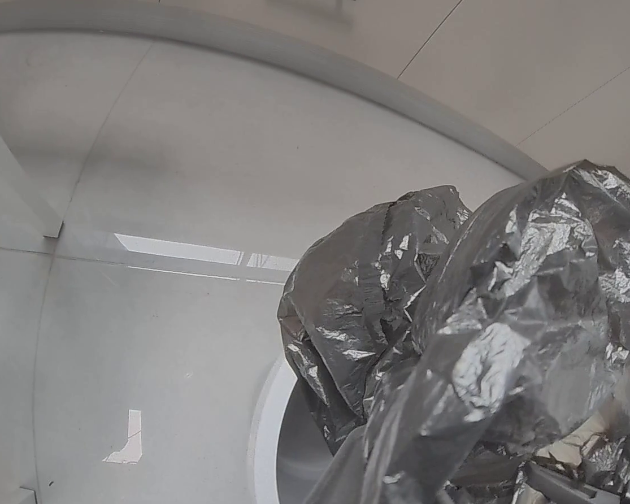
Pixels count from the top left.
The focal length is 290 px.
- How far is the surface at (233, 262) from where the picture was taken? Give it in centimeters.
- 40.4 centimetres.
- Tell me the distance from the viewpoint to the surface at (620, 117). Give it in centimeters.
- 44.2 centimetres.
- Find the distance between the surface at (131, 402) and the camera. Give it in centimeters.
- 29.7 centimetres.
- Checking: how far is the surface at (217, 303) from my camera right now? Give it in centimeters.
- 37.7 centimetres.
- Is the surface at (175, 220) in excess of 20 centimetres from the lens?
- Yes.
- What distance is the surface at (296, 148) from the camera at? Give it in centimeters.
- 51.3 centimetres.
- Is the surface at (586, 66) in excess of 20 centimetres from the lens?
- Yes.
